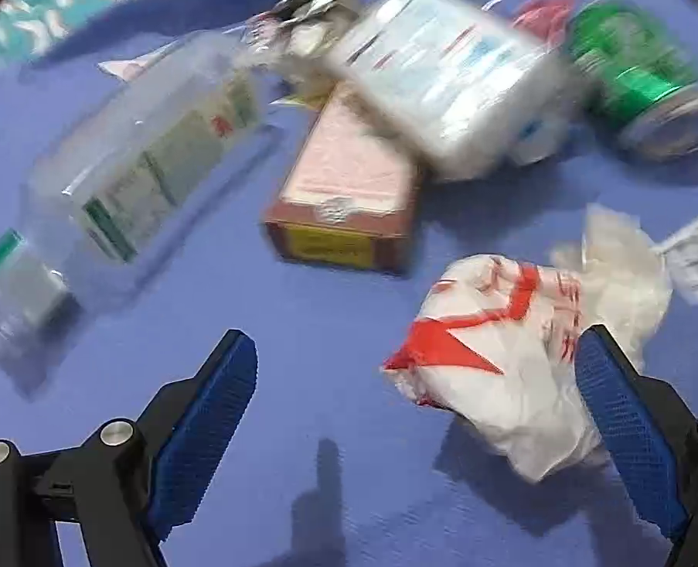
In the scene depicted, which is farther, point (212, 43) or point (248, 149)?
point (248, 149)

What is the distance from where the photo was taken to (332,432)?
174 millimetres

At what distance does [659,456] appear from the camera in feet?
0.21

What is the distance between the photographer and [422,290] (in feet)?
0.66

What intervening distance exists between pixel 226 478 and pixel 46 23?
52.1 centimetres

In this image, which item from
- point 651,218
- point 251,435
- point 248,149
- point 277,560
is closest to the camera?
point 277,560

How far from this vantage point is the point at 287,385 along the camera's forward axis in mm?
187

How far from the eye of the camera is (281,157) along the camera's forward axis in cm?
25.5

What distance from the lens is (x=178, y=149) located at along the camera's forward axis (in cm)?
20.4

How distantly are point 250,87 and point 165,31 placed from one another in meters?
0.23

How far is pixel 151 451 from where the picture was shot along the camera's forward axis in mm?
75

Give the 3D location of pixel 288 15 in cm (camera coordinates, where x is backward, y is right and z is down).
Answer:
(-24.4, -4.0, -15.3)

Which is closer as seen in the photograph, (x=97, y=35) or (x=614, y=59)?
(x=614, y=59)

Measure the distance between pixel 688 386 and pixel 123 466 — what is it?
0.645ft

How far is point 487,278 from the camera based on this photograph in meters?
0.12

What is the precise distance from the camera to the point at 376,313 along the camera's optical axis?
0.648 feet

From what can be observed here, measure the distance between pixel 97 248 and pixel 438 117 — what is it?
0.16 m

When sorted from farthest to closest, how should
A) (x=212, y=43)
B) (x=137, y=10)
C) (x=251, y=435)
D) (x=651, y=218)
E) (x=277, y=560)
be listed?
(x=137, y=10) → (x=212, y=43) → (x=651, y=218) → (x=251, y=435) → (x=277, y=560)

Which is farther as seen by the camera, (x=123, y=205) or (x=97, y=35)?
(x=97, y=35)

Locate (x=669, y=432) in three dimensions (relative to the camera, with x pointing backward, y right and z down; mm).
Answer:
(-67, 54, 29)

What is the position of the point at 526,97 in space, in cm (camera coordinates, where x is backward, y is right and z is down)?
(-16.4, 6.8, -7.1)

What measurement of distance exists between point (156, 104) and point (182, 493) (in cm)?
18.3

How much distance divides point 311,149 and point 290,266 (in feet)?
0.18
